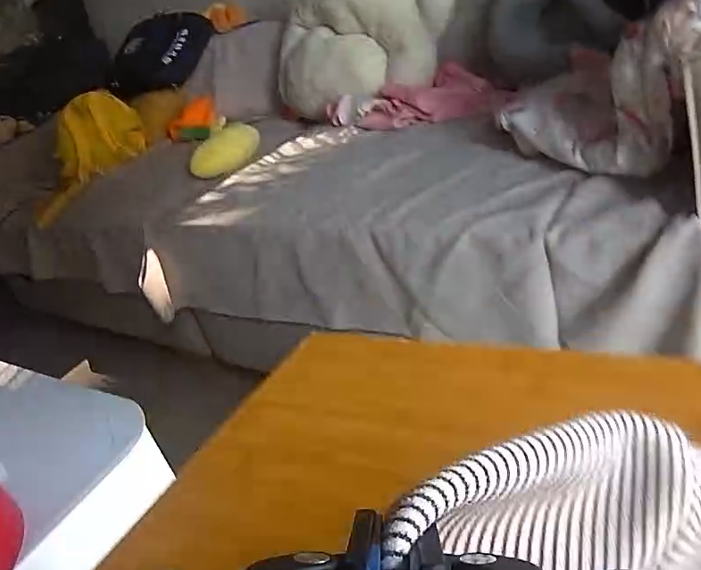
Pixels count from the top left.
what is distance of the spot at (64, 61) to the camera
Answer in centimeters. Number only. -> 241.7
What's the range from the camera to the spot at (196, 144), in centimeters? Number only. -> 175.9
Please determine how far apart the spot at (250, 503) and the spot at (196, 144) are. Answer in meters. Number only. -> 1.527
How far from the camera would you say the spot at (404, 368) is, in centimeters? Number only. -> 44.1
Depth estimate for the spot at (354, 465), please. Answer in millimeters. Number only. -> 371
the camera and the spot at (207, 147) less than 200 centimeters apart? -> Yes
